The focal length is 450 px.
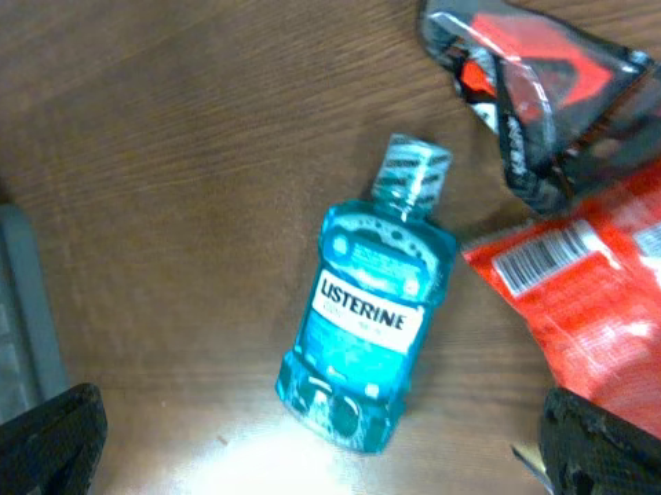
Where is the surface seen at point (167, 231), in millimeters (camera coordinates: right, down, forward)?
(-127, -12, 345)

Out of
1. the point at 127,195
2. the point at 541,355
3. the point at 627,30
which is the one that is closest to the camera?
the point at 627,30

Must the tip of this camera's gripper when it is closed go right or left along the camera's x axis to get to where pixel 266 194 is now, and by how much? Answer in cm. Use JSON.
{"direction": "left", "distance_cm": 4.0}

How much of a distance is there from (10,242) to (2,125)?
0.122 metres

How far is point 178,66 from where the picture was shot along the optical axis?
31.7cm

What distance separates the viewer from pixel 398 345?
23.3 centimetres

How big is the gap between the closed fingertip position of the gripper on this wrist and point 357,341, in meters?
0.146

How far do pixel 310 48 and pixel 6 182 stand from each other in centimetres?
36.6

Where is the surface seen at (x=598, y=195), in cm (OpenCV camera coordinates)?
(11.3, -2.2, 19.1)

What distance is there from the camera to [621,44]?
0.653 ft

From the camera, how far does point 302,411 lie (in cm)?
26.2

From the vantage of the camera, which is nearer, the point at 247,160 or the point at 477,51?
the point at 477,51

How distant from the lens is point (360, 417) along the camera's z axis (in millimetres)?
245

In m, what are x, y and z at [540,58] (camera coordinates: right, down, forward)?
(0.086, -0.078, 0.185)

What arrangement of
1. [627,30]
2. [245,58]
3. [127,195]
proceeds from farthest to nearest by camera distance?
1. [127,195]
2. [245,58]
3. [627,30]

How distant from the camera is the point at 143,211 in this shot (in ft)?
1.162

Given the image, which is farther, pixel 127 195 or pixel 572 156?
pixel 127 195

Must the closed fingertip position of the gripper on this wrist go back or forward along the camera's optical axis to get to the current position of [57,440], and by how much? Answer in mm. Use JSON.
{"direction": "back", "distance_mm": 17}

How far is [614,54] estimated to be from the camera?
0.641 ft

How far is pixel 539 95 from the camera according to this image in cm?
18.6

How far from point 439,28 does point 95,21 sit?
11.65 inches

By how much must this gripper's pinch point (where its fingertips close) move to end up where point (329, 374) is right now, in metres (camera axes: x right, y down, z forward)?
(0.002, 0.037, 0.155)

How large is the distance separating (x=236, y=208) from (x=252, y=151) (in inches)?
1.62

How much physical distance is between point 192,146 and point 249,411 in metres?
0.200

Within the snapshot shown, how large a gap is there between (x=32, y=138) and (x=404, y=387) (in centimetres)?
40.5

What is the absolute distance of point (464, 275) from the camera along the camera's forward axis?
245 millimetres

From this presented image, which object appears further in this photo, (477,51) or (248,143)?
(248,143)
